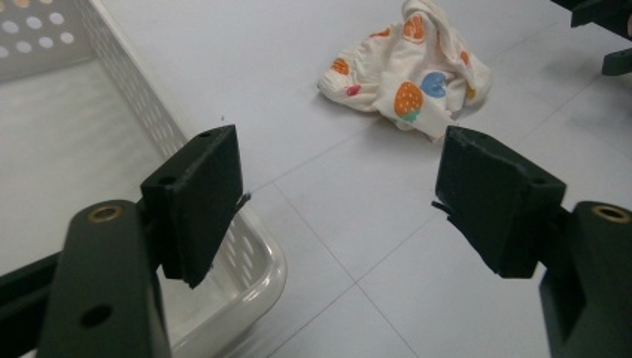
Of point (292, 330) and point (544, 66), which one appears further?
point (544, 66)

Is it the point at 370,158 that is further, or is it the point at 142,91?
the point at 370,158

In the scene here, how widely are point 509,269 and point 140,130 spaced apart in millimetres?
250

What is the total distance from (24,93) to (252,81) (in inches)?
6.93

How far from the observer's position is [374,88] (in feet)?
0.939

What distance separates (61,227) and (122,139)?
73 mm

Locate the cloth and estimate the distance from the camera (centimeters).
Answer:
(406,70), 26.2 centimeters

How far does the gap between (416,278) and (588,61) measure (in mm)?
405

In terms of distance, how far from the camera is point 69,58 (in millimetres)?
268

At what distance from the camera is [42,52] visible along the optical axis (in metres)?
0.256

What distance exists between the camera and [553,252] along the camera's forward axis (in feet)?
0.246

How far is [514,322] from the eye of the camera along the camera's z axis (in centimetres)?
20.6

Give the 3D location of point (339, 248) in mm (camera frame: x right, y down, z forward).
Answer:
(15, 46, 216)

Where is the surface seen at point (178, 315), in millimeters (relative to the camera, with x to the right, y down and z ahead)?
(-74, 73, 173)

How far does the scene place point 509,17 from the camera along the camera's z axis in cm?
45.0

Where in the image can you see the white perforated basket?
[127,97]

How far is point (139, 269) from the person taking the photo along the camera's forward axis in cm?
5.9

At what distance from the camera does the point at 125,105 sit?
0.835 ft

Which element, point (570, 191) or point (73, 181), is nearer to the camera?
point (73, 181)
